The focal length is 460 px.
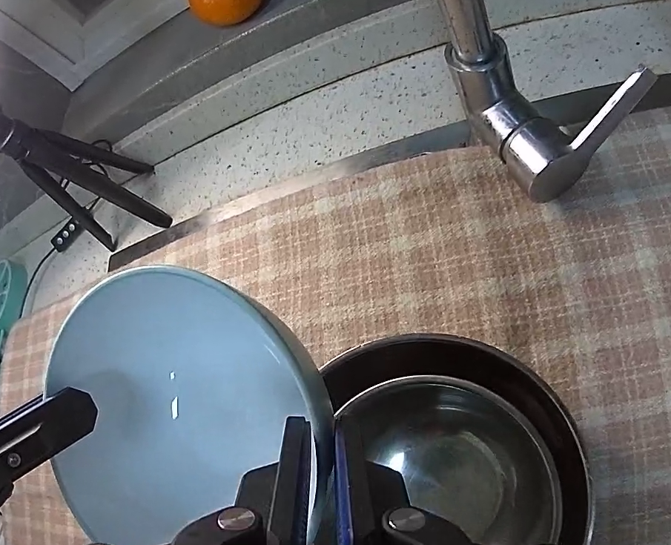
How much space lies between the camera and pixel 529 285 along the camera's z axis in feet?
0.75

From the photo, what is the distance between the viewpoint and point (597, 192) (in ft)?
0.75

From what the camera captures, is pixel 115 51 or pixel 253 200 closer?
pixel 253 200

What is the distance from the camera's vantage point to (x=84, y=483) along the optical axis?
0.14 meters

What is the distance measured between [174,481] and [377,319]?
148 mm

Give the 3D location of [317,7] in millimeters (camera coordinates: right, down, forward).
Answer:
(-12, -208, 317)

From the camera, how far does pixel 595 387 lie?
7.74 inches

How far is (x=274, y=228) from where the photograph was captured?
31.6 centimetres

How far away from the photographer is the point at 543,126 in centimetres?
21.1

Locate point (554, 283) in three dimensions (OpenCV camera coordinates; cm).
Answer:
(11.6, 0.4, 22.2)

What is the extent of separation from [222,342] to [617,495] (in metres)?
0.20

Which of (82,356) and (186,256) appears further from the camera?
(186,256)

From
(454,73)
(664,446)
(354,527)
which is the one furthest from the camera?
(454,73)

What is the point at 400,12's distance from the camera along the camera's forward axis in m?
0.32

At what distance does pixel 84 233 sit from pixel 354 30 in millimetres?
386

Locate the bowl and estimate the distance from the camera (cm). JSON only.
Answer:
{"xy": [177, 380], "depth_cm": 14.9}

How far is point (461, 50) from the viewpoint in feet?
0.67

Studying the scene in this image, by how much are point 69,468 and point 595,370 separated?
242mm
